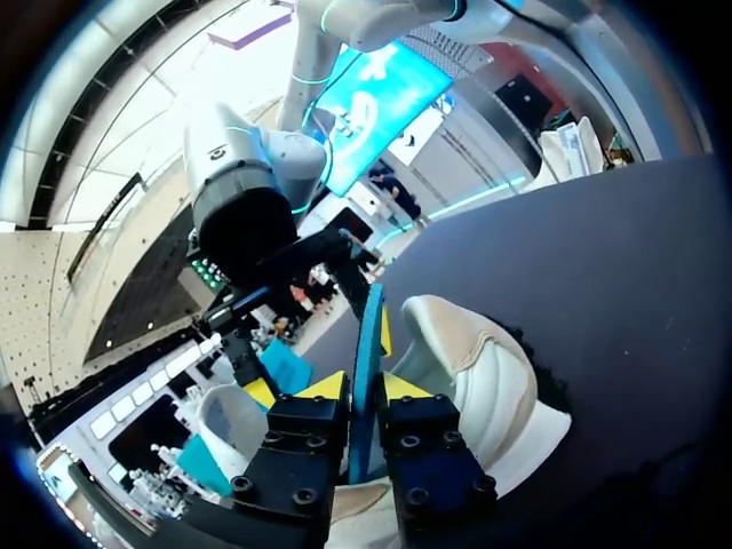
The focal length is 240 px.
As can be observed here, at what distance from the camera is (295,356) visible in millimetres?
653

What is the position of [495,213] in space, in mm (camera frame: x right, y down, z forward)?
(278, -141, 442)

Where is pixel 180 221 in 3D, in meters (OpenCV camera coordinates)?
(-4.579, -1.470, 4.628)

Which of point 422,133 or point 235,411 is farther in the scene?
point 422,133

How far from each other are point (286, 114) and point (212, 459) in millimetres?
824

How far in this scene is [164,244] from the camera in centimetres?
461.2

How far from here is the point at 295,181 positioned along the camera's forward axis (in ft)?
0.99

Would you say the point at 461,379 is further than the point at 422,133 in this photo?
No

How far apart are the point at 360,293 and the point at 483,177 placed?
12.728ft

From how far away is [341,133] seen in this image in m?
1.28

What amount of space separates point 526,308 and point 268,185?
0.24 meters

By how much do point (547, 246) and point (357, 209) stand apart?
5601mm

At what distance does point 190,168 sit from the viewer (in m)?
0.18

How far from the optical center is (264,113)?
4.25m

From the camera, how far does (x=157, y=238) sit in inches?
169.26

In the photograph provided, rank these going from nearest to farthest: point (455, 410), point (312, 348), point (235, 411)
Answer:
point (455, 410)
point (235, 411)
point (312, 348)

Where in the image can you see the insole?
(366,343)

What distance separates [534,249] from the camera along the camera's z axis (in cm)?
25.0
